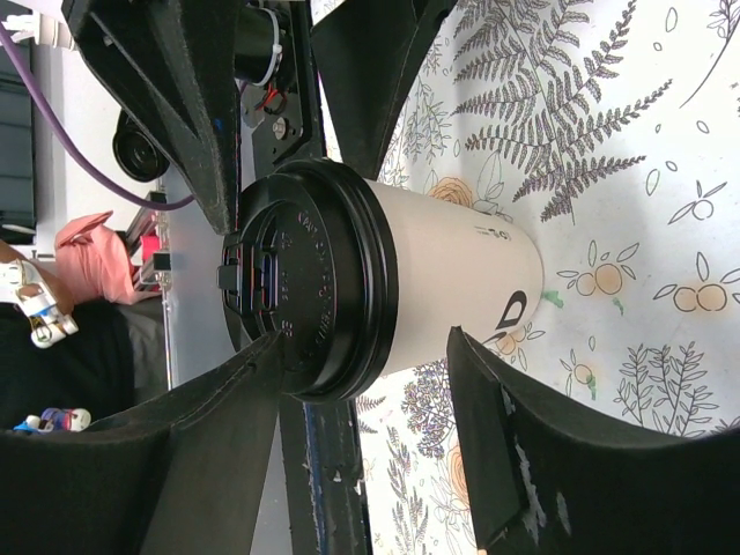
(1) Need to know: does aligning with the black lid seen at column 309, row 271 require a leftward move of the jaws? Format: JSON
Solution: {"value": true}
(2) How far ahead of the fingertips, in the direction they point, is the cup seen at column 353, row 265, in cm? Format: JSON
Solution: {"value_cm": 1.0}
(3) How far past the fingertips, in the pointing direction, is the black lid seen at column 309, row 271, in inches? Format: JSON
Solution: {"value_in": 0.6}
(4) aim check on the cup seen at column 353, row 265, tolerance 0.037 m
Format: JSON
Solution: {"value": true}
